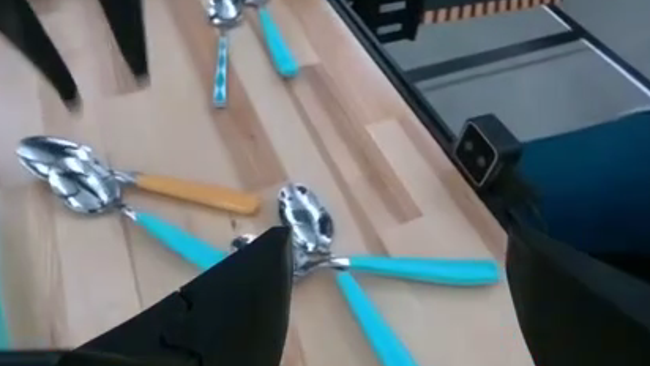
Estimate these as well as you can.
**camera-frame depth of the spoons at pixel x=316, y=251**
0.374 m.

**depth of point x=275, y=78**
0.509 m.

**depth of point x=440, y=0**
2.136 m.

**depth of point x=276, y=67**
0.508 m.

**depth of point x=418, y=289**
0.371 m.

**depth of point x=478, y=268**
0.373 m.

